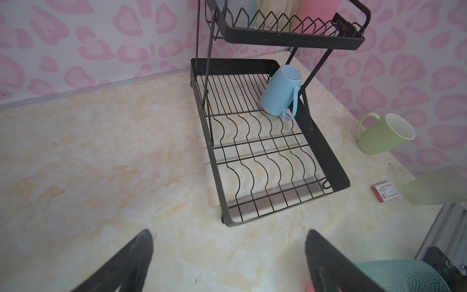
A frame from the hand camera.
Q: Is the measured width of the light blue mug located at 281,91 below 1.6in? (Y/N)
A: N
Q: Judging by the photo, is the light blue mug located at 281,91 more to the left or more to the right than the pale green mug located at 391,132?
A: Left
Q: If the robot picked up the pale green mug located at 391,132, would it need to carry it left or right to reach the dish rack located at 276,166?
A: Left
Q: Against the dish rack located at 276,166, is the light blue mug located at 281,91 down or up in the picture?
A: Up
